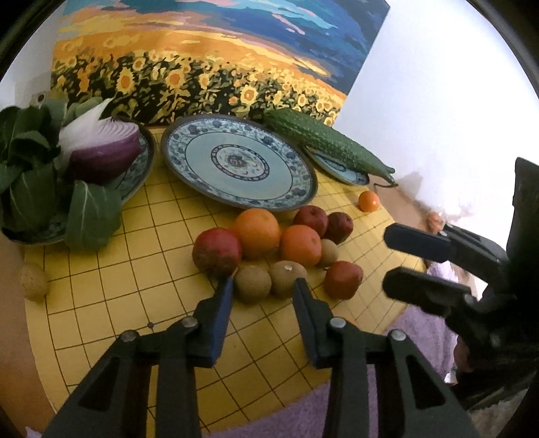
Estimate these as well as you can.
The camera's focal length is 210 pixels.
Input: Is it false that the small orange at (368, 201) sits right of the photo's centre?
Output: no
Input: Panning a tight window horizontally from the small orange at (368, 201) toward the red apple at (217, 251): is that a pan to the right or left?
Output: left
Input: On a mirror-reversed display of this view, which side of the brown kiwis at (253, 283) would the halved red onion at (104, 148) show up on, left or right?
Output: right
Input: For a person standing where the camera is and facing the same way, which hand, left or right, is farther from the halved red onion at (104, 148)?
Output: right
Input: Which would a tape measure from the camera show a smaller reading for, the cucumber at (327, 142) or the red apple at (217, 251)?
Output: the red apple
Input: First claim: the small orange at (368, 201) is closer to the camera than the red apple at (217, 251). Second claim: the red apple at (217, 251) is closer to the camera than the small orange at (368, 201). Which should be accepted, the first claim or the second claim?
Output: the second claim
